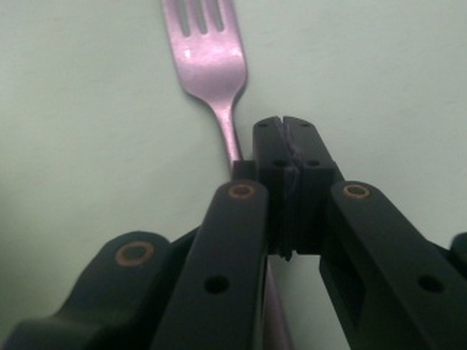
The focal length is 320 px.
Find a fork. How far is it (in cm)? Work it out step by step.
Location: (210, 59)
Opposite edges: (182, 85), (247, 71)
Size in the image = √((247 − 182)² + (85 − 71)²) = 66 px
Real size ≈ 2.3 cm
Distance = focal length × real size / size in the image = 320 × 2.3 / 66 = 11.2 cm
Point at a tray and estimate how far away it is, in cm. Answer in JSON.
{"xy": [423, 88], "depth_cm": 11.8}
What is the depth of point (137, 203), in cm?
10.2
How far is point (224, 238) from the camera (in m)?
0.065
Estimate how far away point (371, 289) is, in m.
0.061
